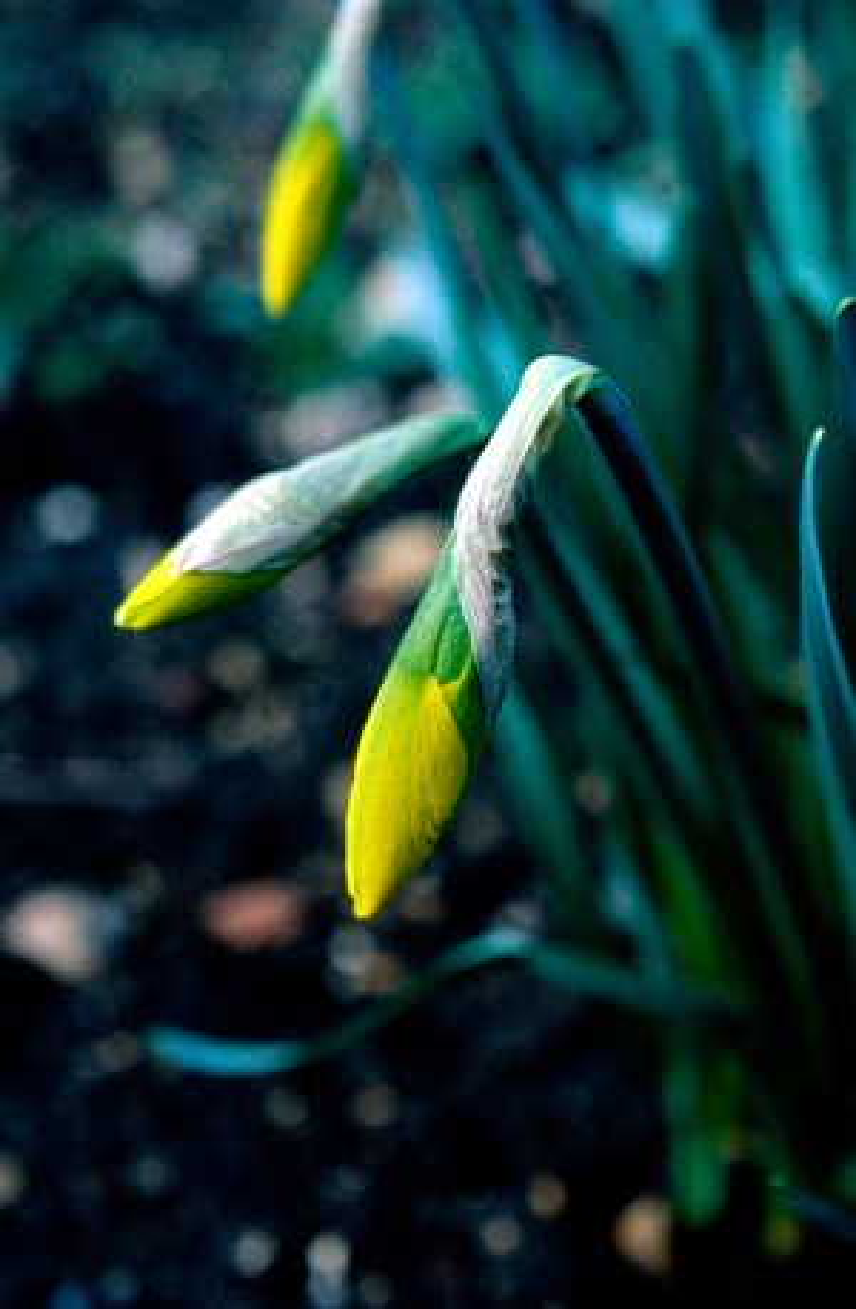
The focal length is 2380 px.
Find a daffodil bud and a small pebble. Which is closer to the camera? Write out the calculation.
Daffodil bud: pixel (446, 660), depth ~ 23.6 cm
Small pebble: pixel (255, 914), depth ~ 40.8 cm
Comparison: 23.6 < 40.8
Closer: daffodil bud
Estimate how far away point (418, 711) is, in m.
0.235
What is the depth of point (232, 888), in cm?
41.5
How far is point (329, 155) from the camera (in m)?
0.295
